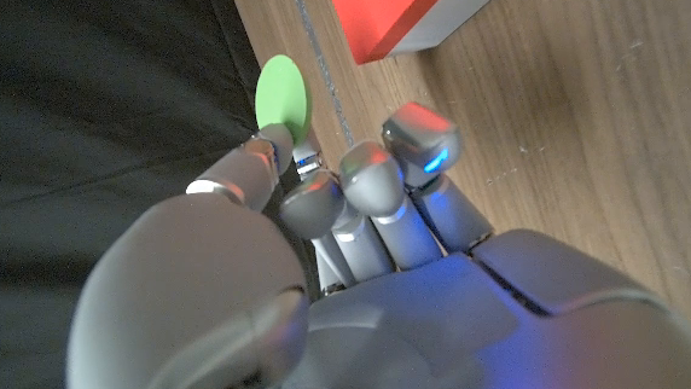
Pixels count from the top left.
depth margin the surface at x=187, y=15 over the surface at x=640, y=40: 44.4 cm
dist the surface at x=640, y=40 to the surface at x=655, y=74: 1.7 cm
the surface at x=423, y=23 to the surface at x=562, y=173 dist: 13.0 cm
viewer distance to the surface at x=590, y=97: 15.9 cm
